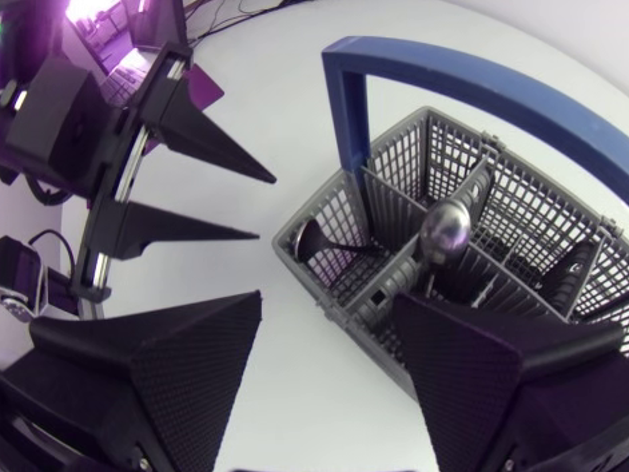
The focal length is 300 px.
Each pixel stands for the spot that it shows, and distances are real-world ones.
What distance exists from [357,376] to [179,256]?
0.816 feet

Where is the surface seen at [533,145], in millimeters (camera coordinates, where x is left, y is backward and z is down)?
(-264, -286, -107)

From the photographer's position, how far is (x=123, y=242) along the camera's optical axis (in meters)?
0.13

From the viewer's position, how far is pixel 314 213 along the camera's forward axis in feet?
0.64

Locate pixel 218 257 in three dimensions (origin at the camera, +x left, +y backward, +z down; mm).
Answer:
(109, -332, 25)

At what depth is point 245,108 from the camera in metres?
0.45

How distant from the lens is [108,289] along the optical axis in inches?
5.87

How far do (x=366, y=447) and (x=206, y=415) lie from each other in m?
0.20

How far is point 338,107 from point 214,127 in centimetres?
7.0

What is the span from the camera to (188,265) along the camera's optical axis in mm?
339

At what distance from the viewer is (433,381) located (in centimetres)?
7.8

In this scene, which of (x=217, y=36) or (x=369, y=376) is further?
(x=217, y=36)

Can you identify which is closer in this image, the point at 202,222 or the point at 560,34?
the point at 202,222

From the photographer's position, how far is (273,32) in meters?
0.58

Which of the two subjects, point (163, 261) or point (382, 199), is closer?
point (382, 199)

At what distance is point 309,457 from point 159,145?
0.52 m

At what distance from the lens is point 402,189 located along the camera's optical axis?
253mm

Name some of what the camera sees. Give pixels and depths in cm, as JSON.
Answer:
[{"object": "tall blue handle", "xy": [518, 94], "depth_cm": 6.0}]
